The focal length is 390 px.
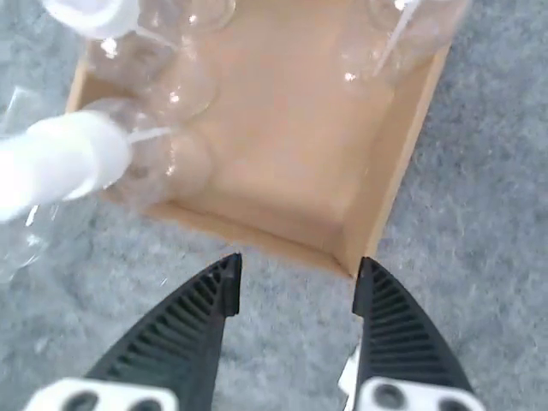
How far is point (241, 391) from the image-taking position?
24.2 centimetres

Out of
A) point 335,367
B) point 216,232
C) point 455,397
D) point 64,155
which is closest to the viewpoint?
point 455,397

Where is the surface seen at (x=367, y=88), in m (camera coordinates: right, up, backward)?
(0.051, 0.070, -0.229)

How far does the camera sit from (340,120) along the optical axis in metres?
0.230

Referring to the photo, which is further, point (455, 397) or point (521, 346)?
point (521, 346)

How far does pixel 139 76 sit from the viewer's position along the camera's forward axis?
0.217m

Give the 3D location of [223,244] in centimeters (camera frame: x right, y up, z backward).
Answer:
(-3.6, -2.3, -23.7)

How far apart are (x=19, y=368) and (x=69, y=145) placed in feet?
0.643

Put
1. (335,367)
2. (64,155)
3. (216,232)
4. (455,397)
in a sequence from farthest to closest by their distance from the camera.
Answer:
(335,367)
(216,232)
(64,155)
(455,397)

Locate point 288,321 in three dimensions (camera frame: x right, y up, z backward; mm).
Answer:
(4, -71, -239)

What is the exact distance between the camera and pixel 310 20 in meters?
0.226

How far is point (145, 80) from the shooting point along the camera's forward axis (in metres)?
0.221

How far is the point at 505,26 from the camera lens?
22.6 centimetres

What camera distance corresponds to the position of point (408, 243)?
9.27 inches

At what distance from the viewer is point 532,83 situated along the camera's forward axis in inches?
8.98

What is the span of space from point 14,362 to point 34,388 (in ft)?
0.068

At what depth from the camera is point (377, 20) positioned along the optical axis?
225 millimetres

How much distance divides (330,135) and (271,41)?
2.55 inches

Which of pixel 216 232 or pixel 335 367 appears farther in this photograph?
pixel 335 367

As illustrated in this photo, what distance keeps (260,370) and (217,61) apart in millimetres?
190

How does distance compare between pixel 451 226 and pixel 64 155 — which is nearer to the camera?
pixel 64 155
